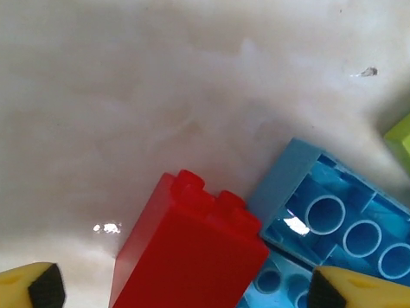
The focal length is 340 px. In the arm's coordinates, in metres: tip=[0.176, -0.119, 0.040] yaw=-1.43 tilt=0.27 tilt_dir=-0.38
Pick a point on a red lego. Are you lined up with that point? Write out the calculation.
Red lego: pixel (188, 271)
Where the gripper would land: (184, 279)
Error right in the image ≈ 0.001 m
Error up in the image ≈ 0.003 m
Image right, in the arm's axes = (cos(yaw), sin(yaw)) = (cos(-1.43), sin(-1.43)) = (0.140, -0.990)
Image up, in the arm's axes = (-sin(yaw), cos(yaw)) = (0.990, 0.140)
Move = error right × image right + error up × image up = 0.001 × (0.140, -0.990) + 0.003 × (0.990, 0.140) = (0.003, -0.001) m
New position = tip + move = (0.176, -0.119) + (0.003, -0.001) = (0.179, -0.120) m
Distance to move = √(0.003² + (-0.001)²) = 0.003 m
Lined up (within 0.02 m)? 0.003 < 0.02, so yes
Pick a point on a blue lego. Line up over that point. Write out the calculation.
Blue lego: pixel (352, 222)
Where the gripper would land: (184, 279)
Error right in the image ≈ 0.053 m
Error up in the image ≈ 0.012 m
Image right, in the arm's axes = (cos(yaw), sin(yaw)) = (cos(-1.43), sin(-1.43)) = (0.140, -0.990)
Image up, in the arm's axes = (-sin(yaw), cos(yaw)) = (0.990, 0.140)
Move = error right × image right + error up × image up = 0.053 × (0.140, -0.990) + 0.012 × (0.990, 0.140) = (0.019, -0.051) m
New position = tip + move = (0.176, -0.119) + (0.019, -0.051) = (0.195, -0.170) m
Distance to move = √(0.019² + (-0.051)²) = 0.054 m
Lined up already (within 0.02 m)? 0.054 ≥ 0.02, so no
